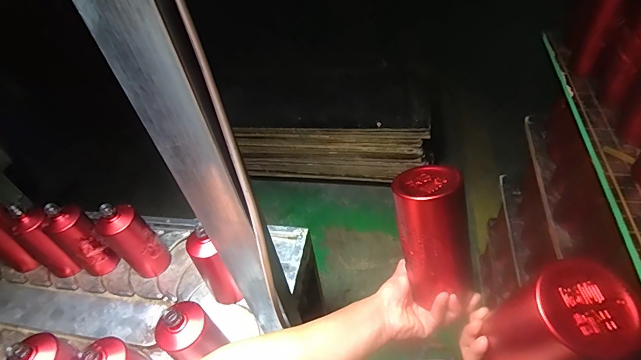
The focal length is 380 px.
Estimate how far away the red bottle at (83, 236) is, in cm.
86.9
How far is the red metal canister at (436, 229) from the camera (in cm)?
46.4
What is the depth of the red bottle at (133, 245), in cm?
84.7
